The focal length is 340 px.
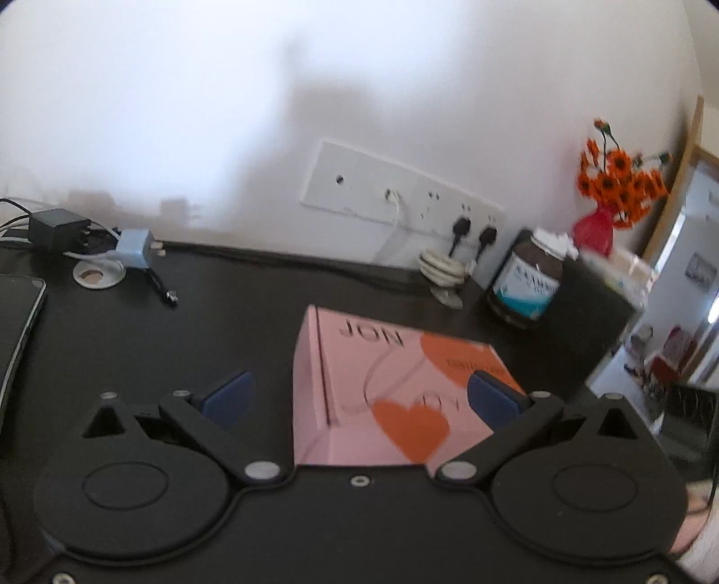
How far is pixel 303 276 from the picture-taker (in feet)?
1.358

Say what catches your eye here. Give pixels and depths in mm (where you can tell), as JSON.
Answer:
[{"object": "pink box", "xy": [360, 431], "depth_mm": 149}, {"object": "phone", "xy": [18, 324]}, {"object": "brown supplement jar", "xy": [528, 288], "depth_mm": 491}, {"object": "small white stand", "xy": [443, 270], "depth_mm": 541}, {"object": "black desk", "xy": [234, 324], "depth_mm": 289}, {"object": "wall sockets", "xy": [405, 196], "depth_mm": 502}]

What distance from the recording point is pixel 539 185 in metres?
0.640

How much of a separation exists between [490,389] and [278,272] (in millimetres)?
326

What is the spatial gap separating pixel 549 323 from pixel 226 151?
596mm

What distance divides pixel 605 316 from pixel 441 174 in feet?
1.242

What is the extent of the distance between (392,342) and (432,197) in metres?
0.361

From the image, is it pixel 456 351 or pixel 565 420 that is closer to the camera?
pixel 565 420

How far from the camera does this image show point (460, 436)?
17.0cm

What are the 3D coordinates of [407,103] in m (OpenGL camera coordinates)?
(0.069, 0.270, -0.420)

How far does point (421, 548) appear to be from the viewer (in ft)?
0.133

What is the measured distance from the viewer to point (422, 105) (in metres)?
0.431

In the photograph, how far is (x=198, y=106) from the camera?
0.309 metres

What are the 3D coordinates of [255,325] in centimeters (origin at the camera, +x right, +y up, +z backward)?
(-9.6, -2.9, -29.9)

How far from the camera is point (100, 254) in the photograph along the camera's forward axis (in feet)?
0.895

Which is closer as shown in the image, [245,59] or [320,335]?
[320,335]

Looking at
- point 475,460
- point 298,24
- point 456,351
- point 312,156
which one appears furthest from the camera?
point 312,156

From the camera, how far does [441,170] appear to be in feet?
1.675
